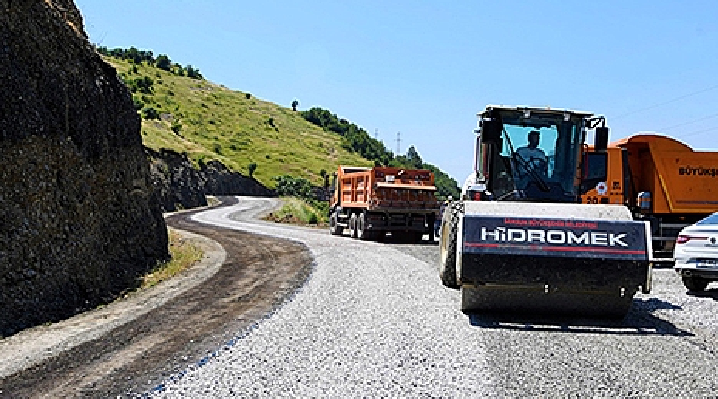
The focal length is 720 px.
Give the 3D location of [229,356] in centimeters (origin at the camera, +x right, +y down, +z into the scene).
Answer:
(-134, 162, 743)

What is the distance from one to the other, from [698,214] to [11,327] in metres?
15.8

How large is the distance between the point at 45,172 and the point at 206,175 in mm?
62633

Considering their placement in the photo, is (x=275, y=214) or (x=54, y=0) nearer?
(x=54, y=0)

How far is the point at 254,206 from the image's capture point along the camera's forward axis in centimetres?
6121

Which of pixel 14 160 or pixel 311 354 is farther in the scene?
pixel 14 160

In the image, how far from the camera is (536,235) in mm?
9014

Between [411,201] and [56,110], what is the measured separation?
14978mm

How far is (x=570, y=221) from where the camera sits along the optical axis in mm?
9126

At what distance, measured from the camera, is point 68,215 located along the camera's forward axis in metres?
12.3

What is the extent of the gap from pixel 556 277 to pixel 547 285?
5.8 inches

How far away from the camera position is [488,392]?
6004mm

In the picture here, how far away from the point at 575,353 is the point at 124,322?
5941 millimetres

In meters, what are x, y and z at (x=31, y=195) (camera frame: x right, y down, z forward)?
(-5.03, -0.06, 11.05)

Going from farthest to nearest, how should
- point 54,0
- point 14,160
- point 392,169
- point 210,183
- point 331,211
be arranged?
point 210,183, point 331,211, point 392,169, point 54,0, point 14,160

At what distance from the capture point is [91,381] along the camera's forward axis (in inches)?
260

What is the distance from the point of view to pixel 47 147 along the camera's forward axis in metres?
12.1

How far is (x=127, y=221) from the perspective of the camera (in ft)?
52.2

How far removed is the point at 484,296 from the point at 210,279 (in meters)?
7.26

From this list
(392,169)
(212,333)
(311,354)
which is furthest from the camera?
(392,169)

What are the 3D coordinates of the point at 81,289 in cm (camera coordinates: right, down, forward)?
(-458, 149, 1182)

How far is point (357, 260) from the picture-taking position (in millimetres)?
17953

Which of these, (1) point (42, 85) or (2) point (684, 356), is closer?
(2) point (684, 356)
